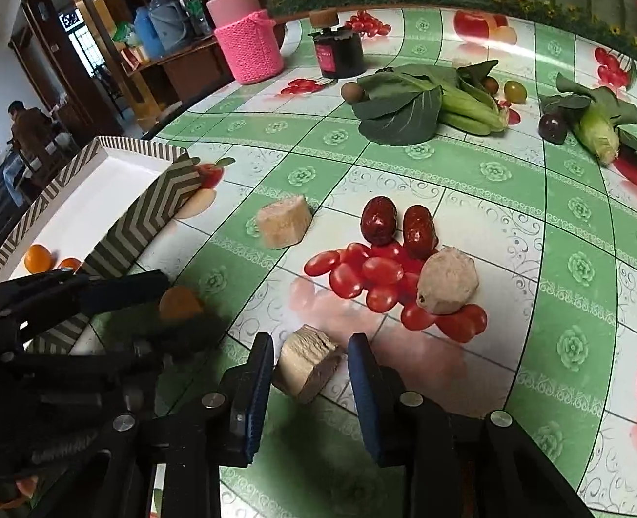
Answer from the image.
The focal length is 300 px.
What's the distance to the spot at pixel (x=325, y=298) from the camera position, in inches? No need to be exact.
Estimated at 6 inches.
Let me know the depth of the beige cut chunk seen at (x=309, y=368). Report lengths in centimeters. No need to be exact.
11 centimeters.
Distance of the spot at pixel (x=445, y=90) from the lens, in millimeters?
Roughly 196 millimeters from the viewpoint.
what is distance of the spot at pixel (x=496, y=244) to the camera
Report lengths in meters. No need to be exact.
Around 0.14 meters.
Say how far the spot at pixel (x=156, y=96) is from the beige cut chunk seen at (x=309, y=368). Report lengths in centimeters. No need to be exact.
~218 centimeters
